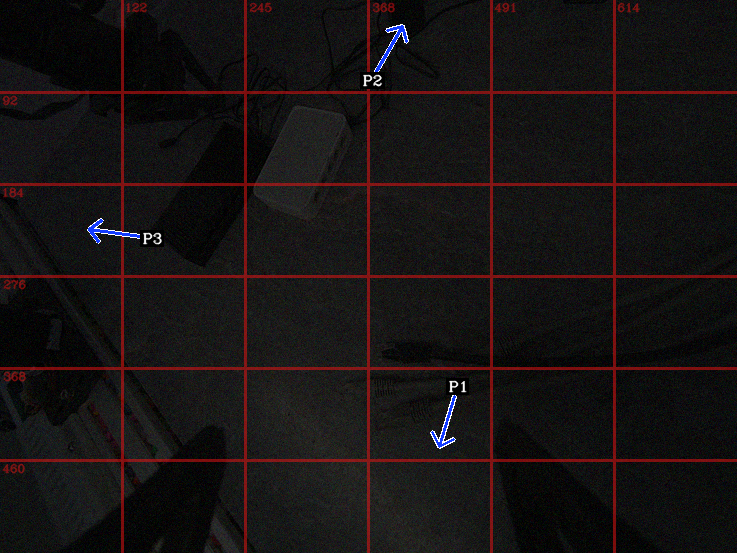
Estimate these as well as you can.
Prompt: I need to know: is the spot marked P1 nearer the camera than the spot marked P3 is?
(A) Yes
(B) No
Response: A

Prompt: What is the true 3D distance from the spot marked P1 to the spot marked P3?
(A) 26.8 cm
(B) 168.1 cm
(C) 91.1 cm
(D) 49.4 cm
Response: D

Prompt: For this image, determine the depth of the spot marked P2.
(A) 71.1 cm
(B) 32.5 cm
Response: B

